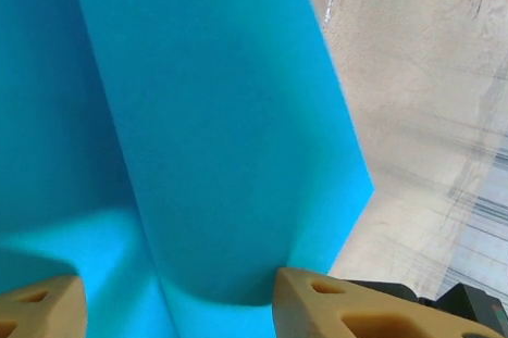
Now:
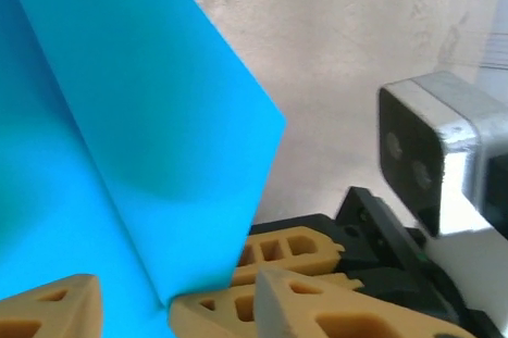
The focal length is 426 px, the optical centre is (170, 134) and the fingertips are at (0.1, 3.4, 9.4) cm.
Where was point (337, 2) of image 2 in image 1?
[416, 27]
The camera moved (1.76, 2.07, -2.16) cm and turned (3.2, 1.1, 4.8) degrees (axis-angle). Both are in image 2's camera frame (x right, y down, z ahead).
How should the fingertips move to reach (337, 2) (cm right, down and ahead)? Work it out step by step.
In image 1: (416, 27)
Lens distortion: small
With the camera's turn undone = (416, 27) rotated by (-3.2, -1.1, -4.8) degrees = (393, 34)
Shift in x = 393 - 337 = 56 px
Pixels from centre = 393 - 170 = 223 px
Depth = (focal length · move right - pixels from centre · move ahead) / shift = (426 · 1.76 - 223 · (-2.16)) / 56 = (749.76 - (-481.68)) / 56 = 1231.44 / 56 = 22.0 cm
Right of the camera = (x - centre x) · depth / focal length = (337 - 170) · 22.0 / 426 = 8.6 cm
Down from the camera = (y - centre y) · depth / focal length = (2 - 134) · 22.0 / 426 = -6.8 cm
Offset = (right, down, depth) - fingertips = (8.6, -6.8, 22.0) - (0.1, 3.4, 9.4) = (8.5, -10.2, 12.6) cm
Between the fingers? no
